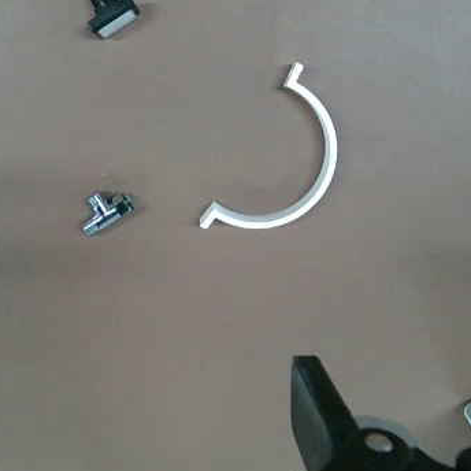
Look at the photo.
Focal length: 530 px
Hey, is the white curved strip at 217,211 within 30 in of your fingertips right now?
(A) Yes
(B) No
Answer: A
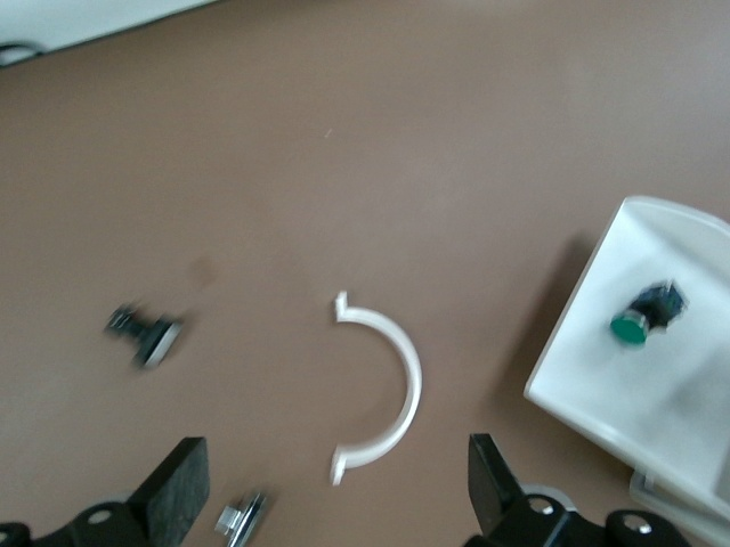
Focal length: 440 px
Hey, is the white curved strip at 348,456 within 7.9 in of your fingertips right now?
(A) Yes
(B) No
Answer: B
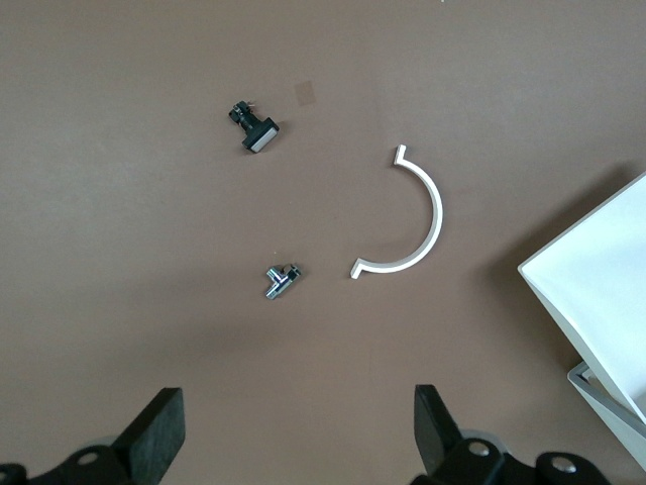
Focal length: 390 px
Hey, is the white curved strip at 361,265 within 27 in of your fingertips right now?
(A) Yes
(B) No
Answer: A
